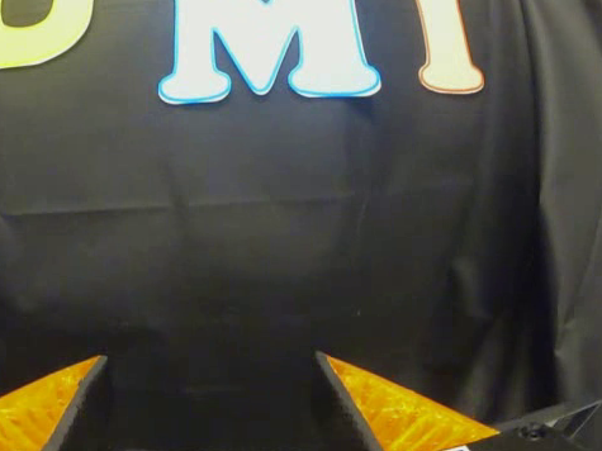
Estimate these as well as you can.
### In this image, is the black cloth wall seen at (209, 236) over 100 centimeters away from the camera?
no

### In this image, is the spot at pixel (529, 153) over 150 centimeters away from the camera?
no

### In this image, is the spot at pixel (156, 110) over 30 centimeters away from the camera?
yes

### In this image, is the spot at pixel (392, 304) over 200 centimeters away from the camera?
no

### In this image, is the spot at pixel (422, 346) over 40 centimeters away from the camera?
yes

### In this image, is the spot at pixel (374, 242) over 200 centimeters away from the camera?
no

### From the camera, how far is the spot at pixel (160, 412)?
72.1 centimeters

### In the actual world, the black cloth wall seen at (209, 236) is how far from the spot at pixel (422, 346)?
54.3 centimeters

